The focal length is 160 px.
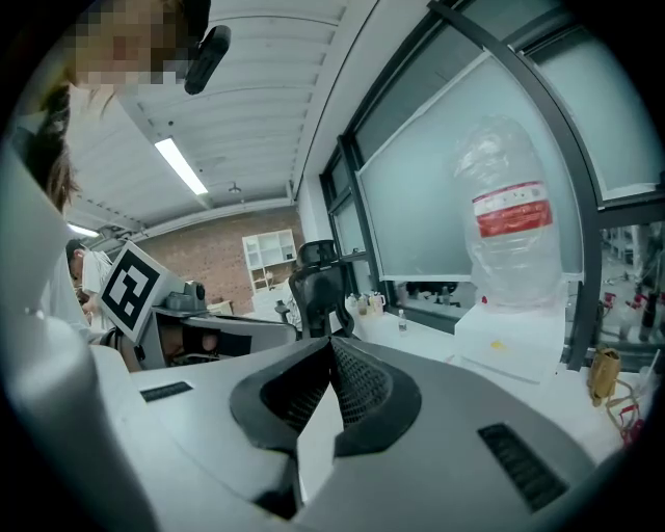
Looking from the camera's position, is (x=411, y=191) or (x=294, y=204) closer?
(x=411, y=191)

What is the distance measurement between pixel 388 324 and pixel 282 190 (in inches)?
130.80

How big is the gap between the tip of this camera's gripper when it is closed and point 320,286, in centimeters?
100.6

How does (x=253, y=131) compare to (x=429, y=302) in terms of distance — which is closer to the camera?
(x=429, y=302)

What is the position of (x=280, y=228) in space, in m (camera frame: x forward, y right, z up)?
(3.267, -1.147, 0.758)

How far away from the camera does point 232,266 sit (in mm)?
2909

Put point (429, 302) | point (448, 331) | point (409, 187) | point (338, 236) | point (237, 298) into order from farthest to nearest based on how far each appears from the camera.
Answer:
point (237, 298), point (338, 236), point (429, 302), point (409, 187), point (448, 331)

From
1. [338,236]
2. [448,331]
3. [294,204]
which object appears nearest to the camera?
[448,331]

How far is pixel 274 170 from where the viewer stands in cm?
245.5

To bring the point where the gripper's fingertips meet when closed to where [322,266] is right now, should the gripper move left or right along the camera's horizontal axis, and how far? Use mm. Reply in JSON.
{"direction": "left", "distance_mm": 63}

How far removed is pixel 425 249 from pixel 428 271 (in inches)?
6.84

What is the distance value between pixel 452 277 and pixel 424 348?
51.5 centimetres

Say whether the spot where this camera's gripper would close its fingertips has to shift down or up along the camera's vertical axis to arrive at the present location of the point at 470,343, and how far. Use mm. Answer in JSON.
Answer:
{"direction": "down", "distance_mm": 166}

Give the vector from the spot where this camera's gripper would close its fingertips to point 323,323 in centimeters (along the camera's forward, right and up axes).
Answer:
(102.1, -6.1, -40.4)

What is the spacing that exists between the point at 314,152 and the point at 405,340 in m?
2.42

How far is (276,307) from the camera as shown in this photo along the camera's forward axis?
1.30 m

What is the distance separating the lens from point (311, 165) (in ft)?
7.26

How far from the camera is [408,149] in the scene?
956mm

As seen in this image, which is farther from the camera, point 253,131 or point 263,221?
point 263,221

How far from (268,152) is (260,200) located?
133.4cm

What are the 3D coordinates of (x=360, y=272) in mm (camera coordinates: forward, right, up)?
(2350, 415, -151)

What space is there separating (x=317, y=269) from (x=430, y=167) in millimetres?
1051

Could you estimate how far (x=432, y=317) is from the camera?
1.14 m

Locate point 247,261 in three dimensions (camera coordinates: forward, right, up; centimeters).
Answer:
(285.0, -166.6, 2.9)

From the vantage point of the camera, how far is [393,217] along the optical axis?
1336mm

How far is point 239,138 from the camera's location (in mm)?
1504

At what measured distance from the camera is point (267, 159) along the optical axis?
2101 mm
